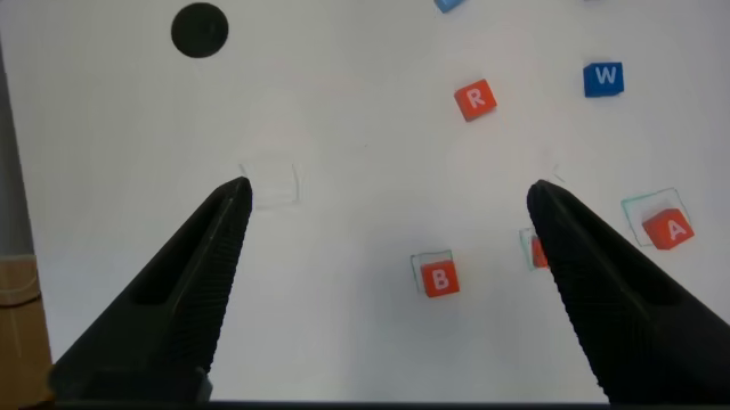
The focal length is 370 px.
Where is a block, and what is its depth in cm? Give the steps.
Location: (667, 227)
Opposite edges: (652, 238), (685, 219)
Apparent size = √((685 - 652)² + (238 - 219)²) = 38 px
True size ≈ 3.4 cm
Distance = focal length · true size / apparent size = 370 · 3.4 / 38 = 33.1 cm
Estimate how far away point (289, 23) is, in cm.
37.1
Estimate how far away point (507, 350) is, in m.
0.35
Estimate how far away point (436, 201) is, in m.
0.36
